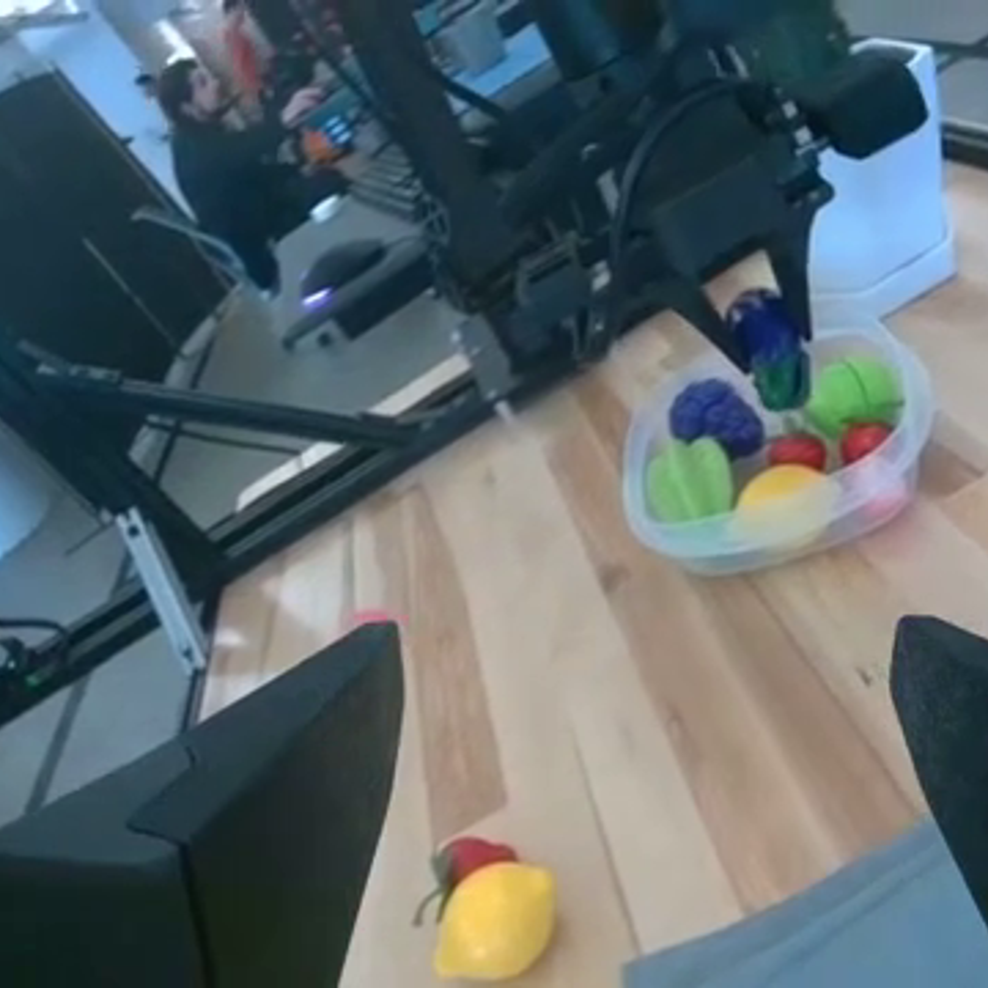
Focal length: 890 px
In gripper terms, how much left/right and up/down until the tool tip points at the yellow toy lemon near (498, 920)?
left: 3.9 centimeters; down: 23.0 centimeters
How far does the arm still need to advance before the fingertips are even with the yellow toy lemon near (498, 920)?
17.9 centimeters
